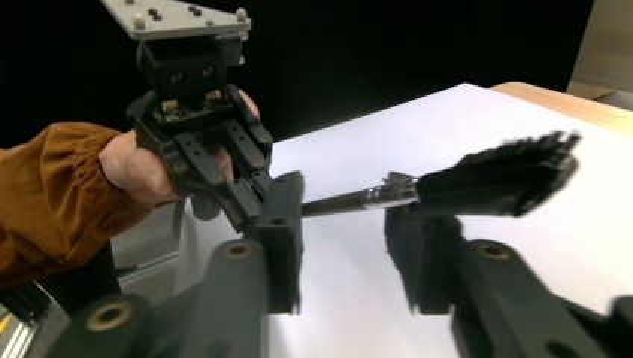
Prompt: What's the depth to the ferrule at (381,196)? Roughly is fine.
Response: about 0.08m

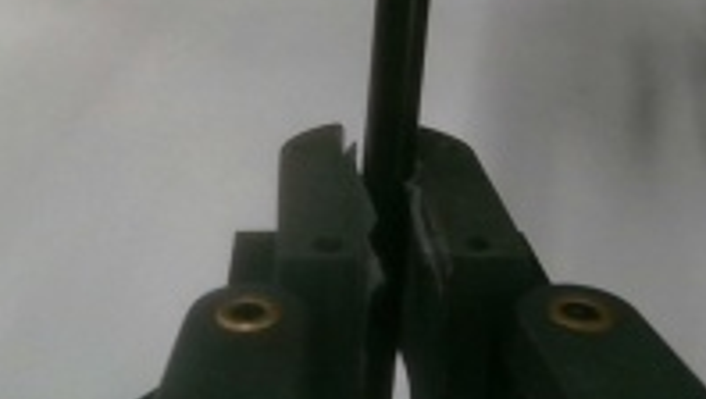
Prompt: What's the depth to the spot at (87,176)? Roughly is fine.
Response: about 0.23m

